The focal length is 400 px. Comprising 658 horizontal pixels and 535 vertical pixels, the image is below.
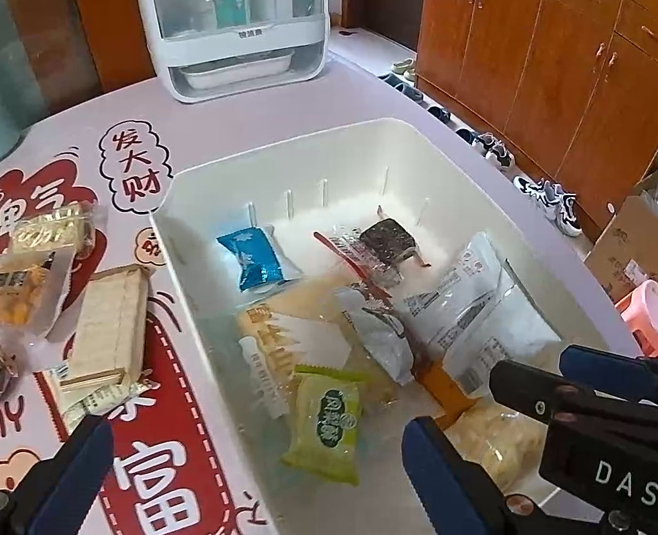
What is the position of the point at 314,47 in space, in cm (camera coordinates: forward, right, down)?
(53.1, -0.8, -32.9)

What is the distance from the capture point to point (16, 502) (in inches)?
2.09

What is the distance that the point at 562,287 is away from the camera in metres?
0.25

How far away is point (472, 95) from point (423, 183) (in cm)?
180.1

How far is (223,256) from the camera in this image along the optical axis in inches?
13.36

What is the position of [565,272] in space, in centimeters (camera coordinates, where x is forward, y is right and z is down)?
(37.5, 25.7, -0.3)

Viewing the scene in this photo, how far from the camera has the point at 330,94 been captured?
0.55 m

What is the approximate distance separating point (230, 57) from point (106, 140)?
20.3 centimetres

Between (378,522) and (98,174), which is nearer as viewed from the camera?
(378,522)

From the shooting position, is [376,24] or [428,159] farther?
[376,24]

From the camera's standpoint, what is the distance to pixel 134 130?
47.7cm

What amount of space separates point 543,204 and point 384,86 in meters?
1.27

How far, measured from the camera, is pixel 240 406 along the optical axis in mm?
251

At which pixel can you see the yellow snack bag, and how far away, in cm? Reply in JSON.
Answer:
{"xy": [17, 290], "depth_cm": 25.6}

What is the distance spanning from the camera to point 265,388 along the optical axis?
9.52 inches

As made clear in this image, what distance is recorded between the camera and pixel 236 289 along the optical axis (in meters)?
0.32

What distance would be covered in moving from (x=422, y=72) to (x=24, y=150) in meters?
2.10

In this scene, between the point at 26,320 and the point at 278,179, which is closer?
the point at 26,320

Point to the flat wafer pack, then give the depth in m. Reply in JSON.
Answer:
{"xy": [114, 329], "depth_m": 0.263}
